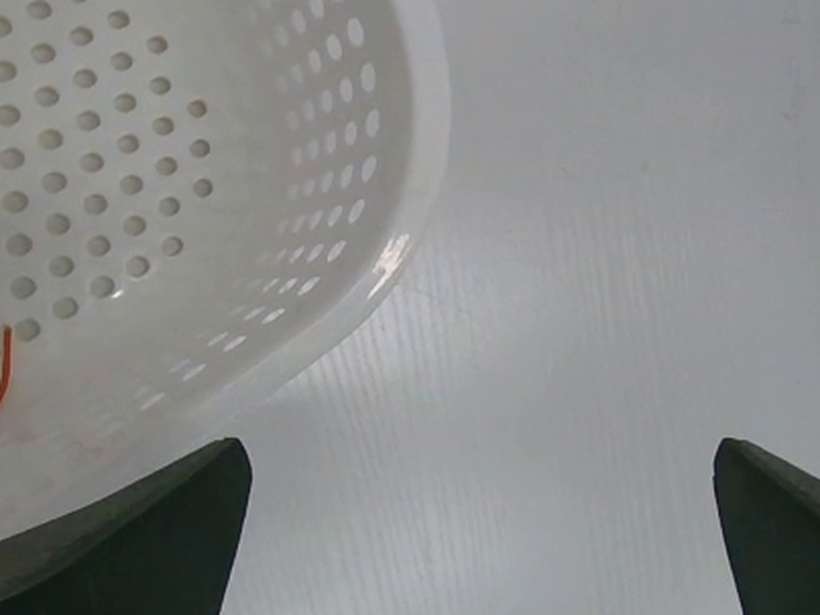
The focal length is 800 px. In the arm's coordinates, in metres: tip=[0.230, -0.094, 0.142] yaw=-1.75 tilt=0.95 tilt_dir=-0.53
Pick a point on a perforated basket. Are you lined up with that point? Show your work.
Perforated basket: pixel (182, 64)
Where the gripper would land if lowered straight down: (310, 411)
Gap right in the image ≈ -0.041 m
Gap up in the image ≈ 0.109 m
Image right, in the arm's axes = (cos(yaw), sin(yaw)) = (cos(-1.75), sin(-1.75)) = (-0.178, -0.984)
Image up, in the arm's axes = (-sin(yaw), cos(yaw)) = (0.984, -0.178)
Move = gap right × image right + gap up × image up = -0.041 × (-0.178, -0.984) + 0.109 × (0.984, -0.178) = (0.115, 0.021) m
New position = tip + move = (0.230, -0.094) + (0.115, 0.021) = (0.345, -0.073) m
Distance to move = √(0.115² + 0.021²) = 0.117 m
Lined up (within 0.02 m)? 0.117 ≥ 0.02, so no
